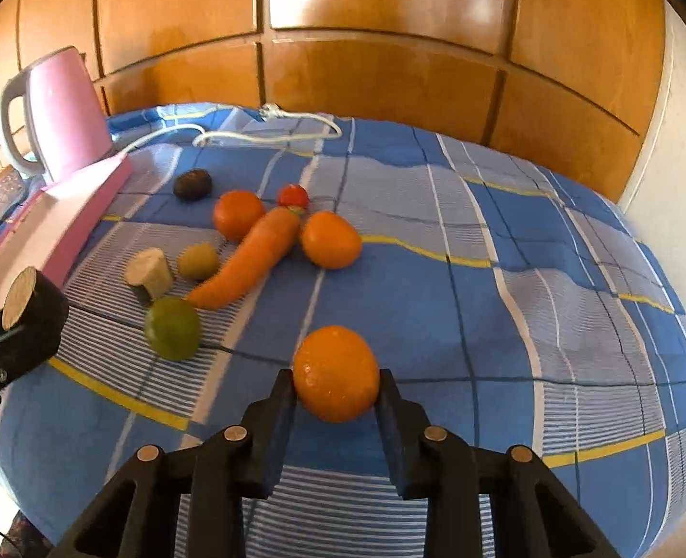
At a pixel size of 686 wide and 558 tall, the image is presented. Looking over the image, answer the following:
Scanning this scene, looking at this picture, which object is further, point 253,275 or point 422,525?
point 253,275

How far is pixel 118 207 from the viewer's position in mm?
249

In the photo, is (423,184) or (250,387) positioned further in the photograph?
(423,184)

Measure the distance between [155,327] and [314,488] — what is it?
0.11 meters

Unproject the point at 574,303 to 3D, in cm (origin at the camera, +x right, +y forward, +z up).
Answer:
(19.7, 19.3, -1.6)

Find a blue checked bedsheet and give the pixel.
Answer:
[437,299]

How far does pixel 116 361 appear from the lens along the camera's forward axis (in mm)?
133

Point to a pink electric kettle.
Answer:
(65,112)

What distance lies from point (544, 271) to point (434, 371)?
14.9cm

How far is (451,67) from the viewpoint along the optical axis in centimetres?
36.2

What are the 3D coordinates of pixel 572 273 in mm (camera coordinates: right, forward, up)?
(219, 218, 9)

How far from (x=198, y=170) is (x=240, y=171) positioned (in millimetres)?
45

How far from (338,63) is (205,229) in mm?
362

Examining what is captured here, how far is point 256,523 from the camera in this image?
0.287ft

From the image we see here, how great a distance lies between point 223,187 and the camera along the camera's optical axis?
27.2cm

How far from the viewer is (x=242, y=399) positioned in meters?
0.13

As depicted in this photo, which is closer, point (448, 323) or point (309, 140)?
point (448, 323)

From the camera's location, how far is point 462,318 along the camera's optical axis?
0.18 metres

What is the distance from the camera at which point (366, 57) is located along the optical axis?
0.37 meters
